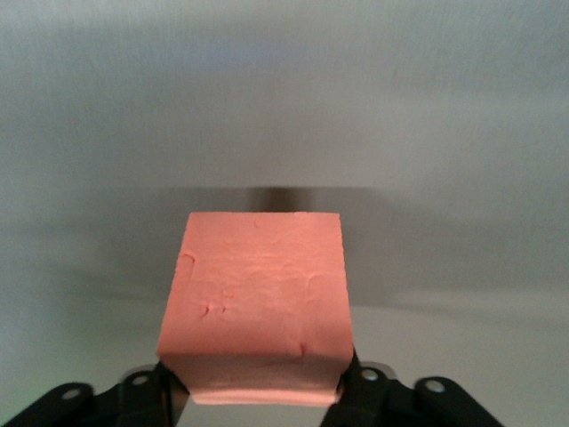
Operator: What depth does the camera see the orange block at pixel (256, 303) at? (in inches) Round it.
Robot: 5 in
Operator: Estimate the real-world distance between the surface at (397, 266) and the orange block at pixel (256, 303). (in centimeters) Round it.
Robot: 11 cm
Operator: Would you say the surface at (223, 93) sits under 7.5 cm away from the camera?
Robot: nope
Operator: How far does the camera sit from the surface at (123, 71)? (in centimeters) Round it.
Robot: 16 cm
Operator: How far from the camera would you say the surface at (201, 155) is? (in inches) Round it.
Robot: 7 in
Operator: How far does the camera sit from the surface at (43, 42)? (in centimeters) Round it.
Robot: 15 cm
